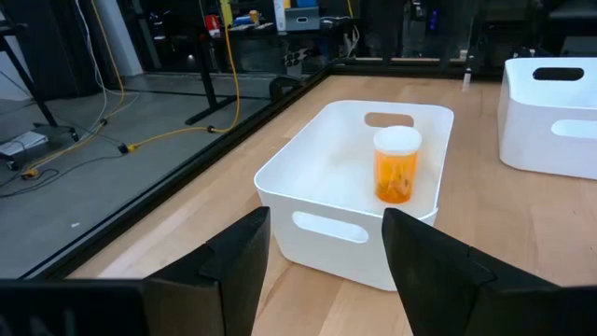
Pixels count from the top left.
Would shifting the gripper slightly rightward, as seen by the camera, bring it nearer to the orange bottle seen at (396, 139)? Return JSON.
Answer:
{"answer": "yes"}
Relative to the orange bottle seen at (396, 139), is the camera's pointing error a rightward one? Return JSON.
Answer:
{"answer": "no"}
